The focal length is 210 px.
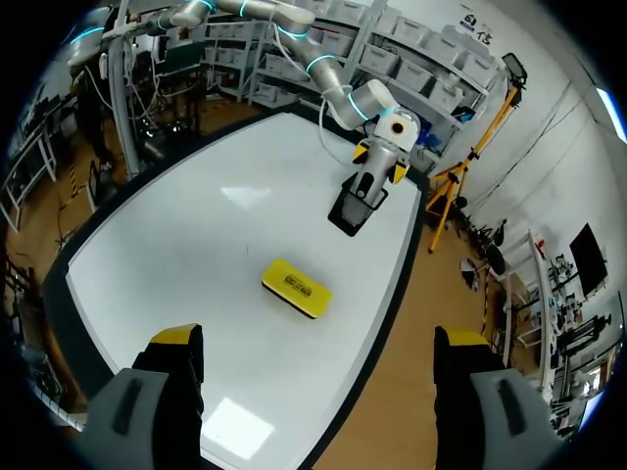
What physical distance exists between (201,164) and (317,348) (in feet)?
1.573

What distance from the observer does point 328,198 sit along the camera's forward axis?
47.6cm

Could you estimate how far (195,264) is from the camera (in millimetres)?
304

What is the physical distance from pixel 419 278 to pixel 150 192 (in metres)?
1.683

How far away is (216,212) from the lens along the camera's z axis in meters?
0.369

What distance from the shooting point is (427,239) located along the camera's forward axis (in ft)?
5.738

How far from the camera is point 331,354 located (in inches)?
11.46

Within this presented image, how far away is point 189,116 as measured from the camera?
4.616ft

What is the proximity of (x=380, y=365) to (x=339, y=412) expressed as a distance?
99.0 cm

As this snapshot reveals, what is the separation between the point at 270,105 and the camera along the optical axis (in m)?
2.125

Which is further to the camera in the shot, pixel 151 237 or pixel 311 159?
pixel 311 159

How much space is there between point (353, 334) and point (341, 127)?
2.369 ft

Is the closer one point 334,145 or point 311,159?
point 311,159

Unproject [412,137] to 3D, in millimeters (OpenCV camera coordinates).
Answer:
(183, -198, 336)

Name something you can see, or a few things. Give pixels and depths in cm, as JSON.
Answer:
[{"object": "eraser", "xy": [296, 286], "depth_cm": 30.9}]

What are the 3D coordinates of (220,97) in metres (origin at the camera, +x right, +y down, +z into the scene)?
(-1.401, -2.040, 2.196)

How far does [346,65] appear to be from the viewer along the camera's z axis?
138.6cm

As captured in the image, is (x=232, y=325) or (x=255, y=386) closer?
(x=255, y=386)
